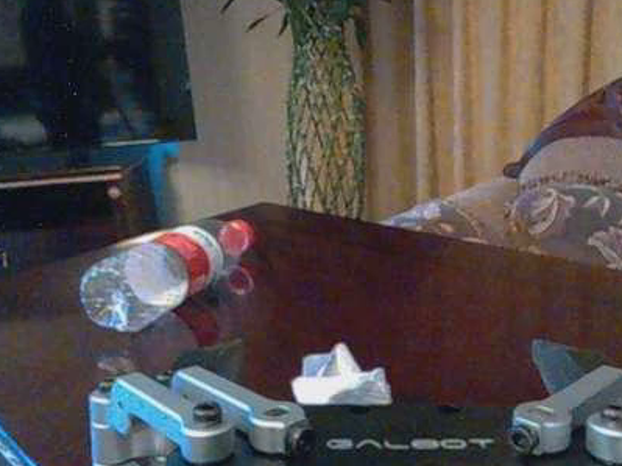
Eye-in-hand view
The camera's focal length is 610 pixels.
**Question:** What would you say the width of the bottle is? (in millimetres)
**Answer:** approx. 54 millimeters

